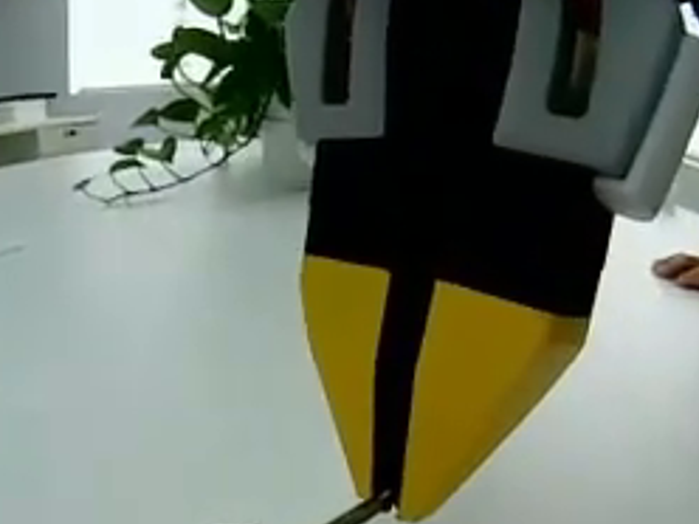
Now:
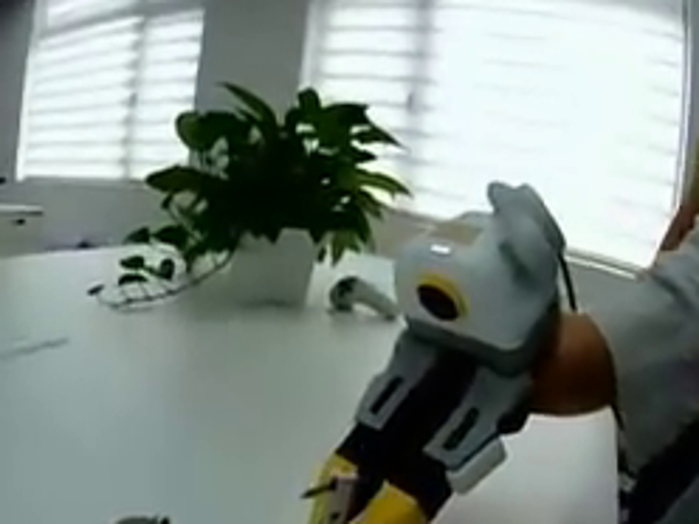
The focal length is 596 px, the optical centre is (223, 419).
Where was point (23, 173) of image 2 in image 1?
[77, 86]
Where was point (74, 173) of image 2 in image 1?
[131, 80]
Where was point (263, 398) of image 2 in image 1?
[259, 310]
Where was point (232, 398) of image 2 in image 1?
[210, 312]
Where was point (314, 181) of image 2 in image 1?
hidden
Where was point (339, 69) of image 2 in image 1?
out of view
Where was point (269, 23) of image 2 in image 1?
out of view
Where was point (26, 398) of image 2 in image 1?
out of view
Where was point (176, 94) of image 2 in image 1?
out of view
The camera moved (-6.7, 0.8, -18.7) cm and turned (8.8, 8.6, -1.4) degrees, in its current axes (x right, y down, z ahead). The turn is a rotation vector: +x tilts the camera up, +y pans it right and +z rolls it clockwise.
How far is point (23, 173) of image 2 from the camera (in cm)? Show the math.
In image 1: (77, 86)
Lens distortion: too large to triangulate
Estimated depth ≈ 388.4 cm
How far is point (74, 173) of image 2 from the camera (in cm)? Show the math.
In image 1: (131, 80)
Lens distortion: too large to triangulate
Estimated depth ≈ 359.9 cm
